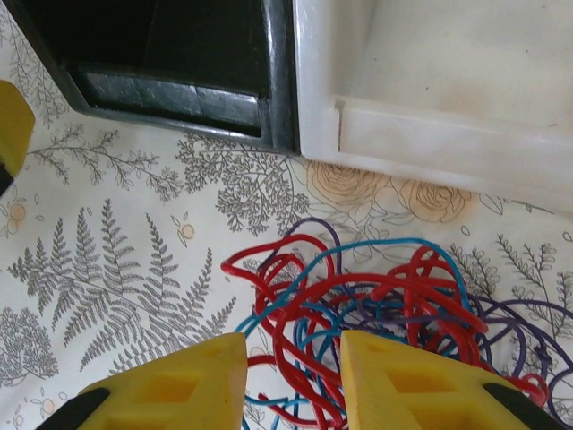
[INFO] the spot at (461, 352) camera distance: 13 cm
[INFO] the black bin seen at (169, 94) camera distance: 15 cm
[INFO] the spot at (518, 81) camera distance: 15 cm
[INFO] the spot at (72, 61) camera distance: 15 cm
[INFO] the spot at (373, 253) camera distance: 16 cm
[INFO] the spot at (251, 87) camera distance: 13 cm
